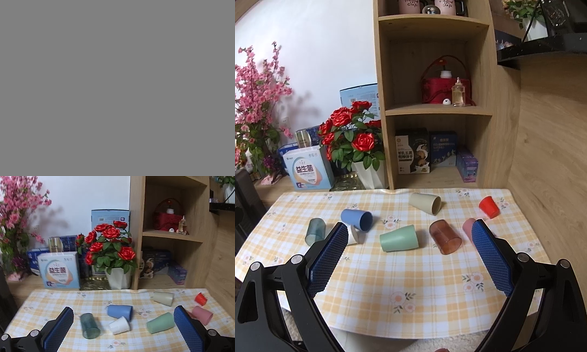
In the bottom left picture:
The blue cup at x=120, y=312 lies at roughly 50.5 cm from the camera.
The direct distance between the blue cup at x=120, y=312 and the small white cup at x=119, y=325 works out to 7.2 cm.
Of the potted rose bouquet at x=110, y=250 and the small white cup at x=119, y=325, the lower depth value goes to the small white cup.
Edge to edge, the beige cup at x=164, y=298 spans 6.7 cm.
